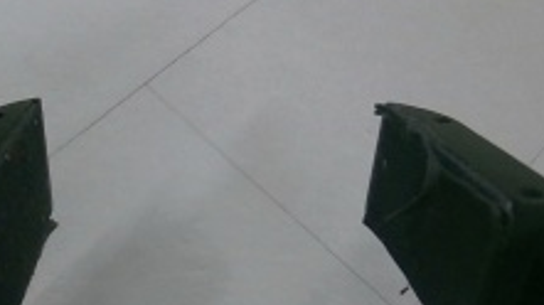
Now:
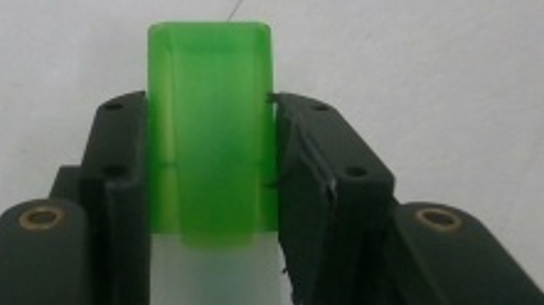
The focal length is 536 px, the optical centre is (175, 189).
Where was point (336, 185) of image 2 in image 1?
on the gripper
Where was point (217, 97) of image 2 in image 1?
out of view
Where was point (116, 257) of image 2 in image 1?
on the gripper
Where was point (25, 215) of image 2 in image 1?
on the gripper
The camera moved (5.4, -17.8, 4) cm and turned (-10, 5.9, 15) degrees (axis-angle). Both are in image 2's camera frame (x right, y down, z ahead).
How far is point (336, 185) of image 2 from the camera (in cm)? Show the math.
In image 1: it moves with the camera, so can't triangulate
Depth by eye ≈ 7.6 cm
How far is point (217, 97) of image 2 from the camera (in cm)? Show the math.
In image 1: out of view, so can't triangulate
Depth by eye ≈ 9.1 cm
